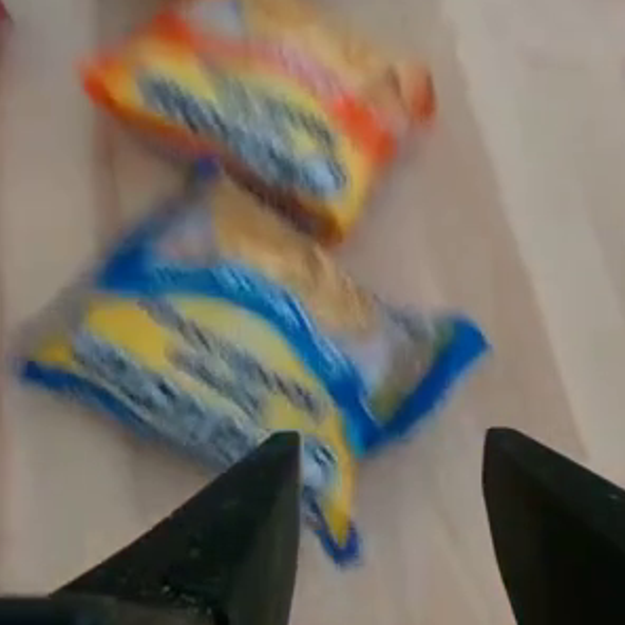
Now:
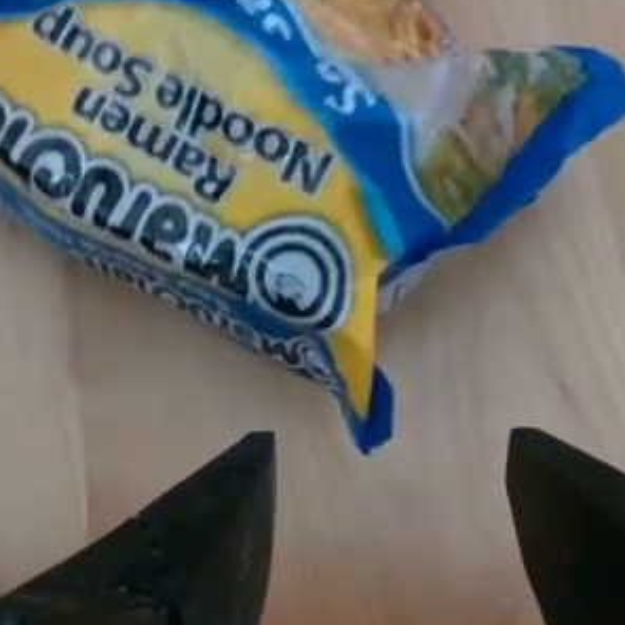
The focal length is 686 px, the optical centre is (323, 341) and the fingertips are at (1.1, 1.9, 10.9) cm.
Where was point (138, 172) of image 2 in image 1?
[210, 402]
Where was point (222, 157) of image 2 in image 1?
[261, 396]
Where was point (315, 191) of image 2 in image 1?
[316, 418]
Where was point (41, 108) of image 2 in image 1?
[148, 361]
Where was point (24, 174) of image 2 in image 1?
[135, 398]
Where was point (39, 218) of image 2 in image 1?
[140, 424]
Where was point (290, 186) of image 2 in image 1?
[301, 416]
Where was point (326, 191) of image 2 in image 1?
[321, 418]
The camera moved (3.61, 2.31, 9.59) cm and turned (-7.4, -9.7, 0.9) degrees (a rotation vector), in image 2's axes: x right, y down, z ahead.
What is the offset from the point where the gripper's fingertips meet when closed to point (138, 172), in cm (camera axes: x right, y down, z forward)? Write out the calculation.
Match in image 1: (210, 402)
Lens distortion: small
Corrected for the turn = (210, 402) rotated by (7.4, 9.7, -0.9) degrees = (328, 314)
Parallax in x = 328 - 138 = 190 px
Pixels from centre = 328 - 323 = 5 px
Depth = (focal length × move right - pixels from centre × move ahead) / parallax = (686 × 3.61 - 5 × 9.59) / 190 = (2476.46 - 47.95) / 190 = 2428.51 / 190 = 12.8 cm
Right of the camera = (x - centre x) × depth / focal length = (138 - 323) × 12.8 / 686 = -3.5 cm
Down from the camera = (y - centre y) × depth / focal length = (172 - 341) × 12.8 / 686 = -3.2 cm
Offset = (right, down, depth) - fingertips = (-3.5, -3.2, 12.8) - (1.1, 1.9, 10.9) = (-4.6, -5.1, 1.9) cm
If I closed now, would that point be between the fingertips? no
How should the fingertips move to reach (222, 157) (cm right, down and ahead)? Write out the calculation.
Match in image 1: (261, 396)
Lens distortion: small
Corrected for the turn = (261, 396) rotated by (7.4, 9.7, -0.9) degrees = (378, 307)
Parallax in x = 378 - 222 = 156 px
Pixels from centre = 378 - 323 = 55 px
Depth = (focal length × move right - pixels from centre × move ahead) / parallax = (686 × 3.61 - 55 × 9.59) / 156 = (2476.46 - 527.45) / 156 = 1949.01 / 156 = 12.5 cm
Right of the camera = (x - centre x) × depth / focal length = (222 - 323) × 12.5 / 686 = -1.8 cm
Down from the camera = (y - centre y) × depth / focal length = (157 - 341) × 12.5 / 686 = -3.4 cm
Offset = (right, down, depth) - fingertips = (-1.8, -3.4, 12.5) - (1.1, 1.9, 10.9) = (-2.9, -5.3, 1.6) cm
If I closed now, would that point be between the fingertips? no
